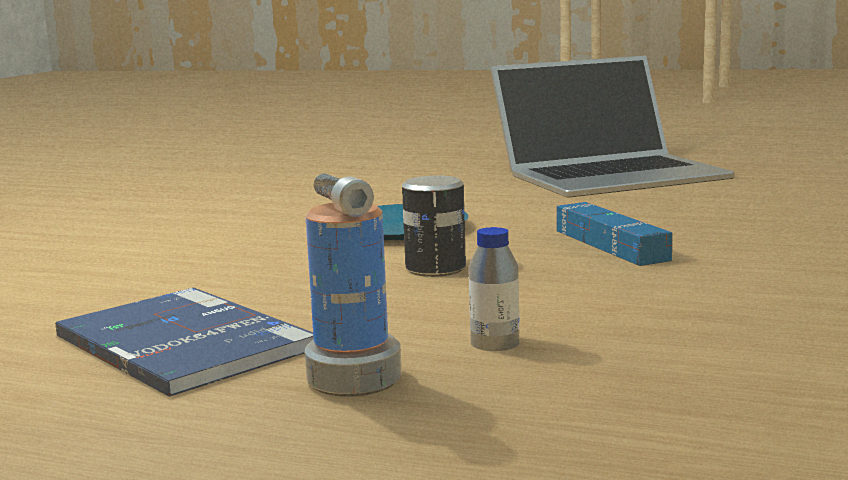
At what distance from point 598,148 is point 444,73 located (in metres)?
1.973

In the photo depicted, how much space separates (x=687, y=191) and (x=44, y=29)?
366.5cm

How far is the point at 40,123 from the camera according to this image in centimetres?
280.9

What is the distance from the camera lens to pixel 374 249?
0.880 metres

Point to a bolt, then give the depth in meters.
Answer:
(345,193), 0.849 meters

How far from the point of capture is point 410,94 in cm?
316.3

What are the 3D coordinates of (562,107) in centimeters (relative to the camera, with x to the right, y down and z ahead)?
(25.1, -24.0, 188.5)

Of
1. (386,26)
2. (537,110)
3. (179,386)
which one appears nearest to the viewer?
(179,386)

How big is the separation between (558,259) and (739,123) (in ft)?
3.978

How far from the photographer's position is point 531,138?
185.3cm

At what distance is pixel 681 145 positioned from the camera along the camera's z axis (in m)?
2.082

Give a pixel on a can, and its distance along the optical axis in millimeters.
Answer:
(434,225), 1221 millimeters

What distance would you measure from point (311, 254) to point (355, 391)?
0.123m

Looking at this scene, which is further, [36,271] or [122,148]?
[122,148]

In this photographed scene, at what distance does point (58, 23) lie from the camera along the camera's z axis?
4535mm

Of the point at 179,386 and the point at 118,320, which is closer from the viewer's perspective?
the point at 179,386

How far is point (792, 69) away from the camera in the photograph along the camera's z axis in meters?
3.469

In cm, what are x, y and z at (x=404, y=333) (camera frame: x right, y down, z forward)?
(-2.0, 9.4, 104.7)

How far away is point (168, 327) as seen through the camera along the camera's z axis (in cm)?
104.6
